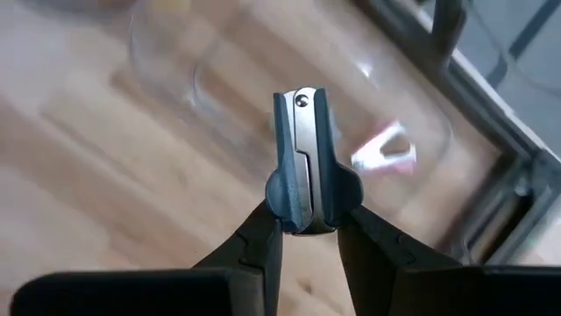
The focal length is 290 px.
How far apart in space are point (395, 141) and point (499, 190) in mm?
126

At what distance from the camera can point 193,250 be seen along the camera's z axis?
0.24m

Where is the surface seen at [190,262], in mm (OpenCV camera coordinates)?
(-81, 89, 246)

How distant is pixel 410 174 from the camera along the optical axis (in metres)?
0.28

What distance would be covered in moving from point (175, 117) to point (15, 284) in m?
0.18

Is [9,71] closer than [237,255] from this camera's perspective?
No

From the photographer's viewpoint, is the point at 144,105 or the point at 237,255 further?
the point at 144,105

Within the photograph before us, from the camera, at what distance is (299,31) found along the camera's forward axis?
0.791 ft

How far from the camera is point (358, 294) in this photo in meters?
0.08

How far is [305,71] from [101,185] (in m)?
0.19

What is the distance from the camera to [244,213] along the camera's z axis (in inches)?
9.89

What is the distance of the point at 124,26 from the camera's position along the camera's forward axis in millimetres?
215

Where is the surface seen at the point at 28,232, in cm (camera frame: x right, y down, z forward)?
(-19.7, 5.6, 21.7)

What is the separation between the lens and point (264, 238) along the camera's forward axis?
2.84 inches

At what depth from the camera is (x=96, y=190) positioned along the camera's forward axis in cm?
22.4

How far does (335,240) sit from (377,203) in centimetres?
5.4

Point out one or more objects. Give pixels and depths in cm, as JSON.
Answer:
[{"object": "dark blue staple remover", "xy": [305, 162], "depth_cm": 9.6}]

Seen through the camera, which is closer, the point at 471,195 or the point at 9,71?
the point at 9,71
